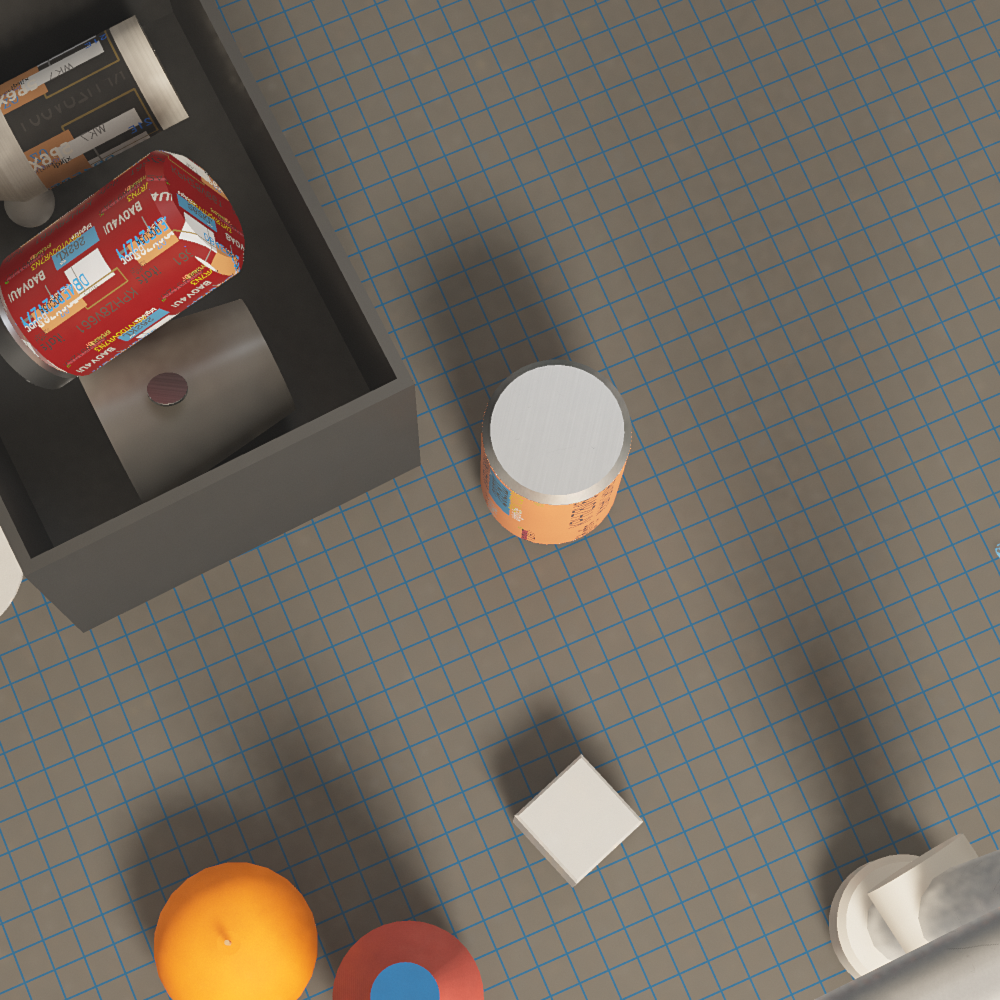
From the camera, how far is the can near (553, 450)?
about 1.15 m
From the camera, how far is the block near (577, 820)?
about 1.17 m
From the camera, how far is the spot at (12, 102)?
about 1.20 m
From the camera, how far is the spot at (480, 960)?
about 1.20 m
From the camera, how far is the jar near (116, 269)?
about 1.10 m
